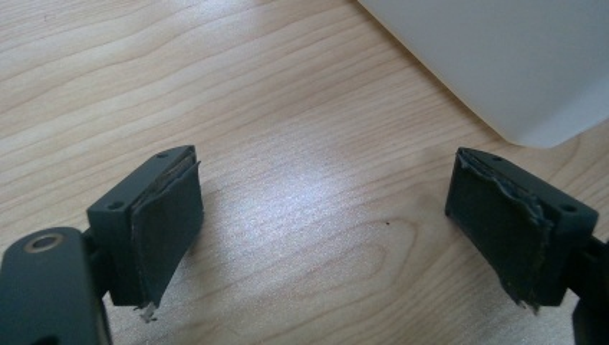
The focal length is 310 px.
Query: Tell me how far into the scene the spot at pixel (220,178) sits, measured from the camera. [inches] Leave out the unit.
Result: 4.2
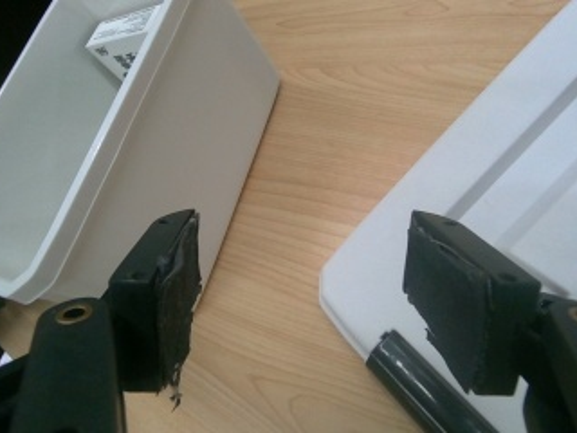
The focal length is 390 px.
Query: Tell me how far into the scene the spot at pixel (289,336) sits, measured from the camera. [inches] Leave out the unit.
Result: 9.5
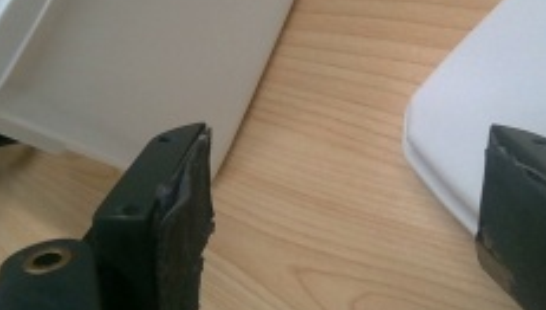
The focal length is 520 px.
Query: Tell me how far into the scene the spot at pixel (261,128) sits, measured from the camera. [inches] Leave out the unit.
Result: 10.1
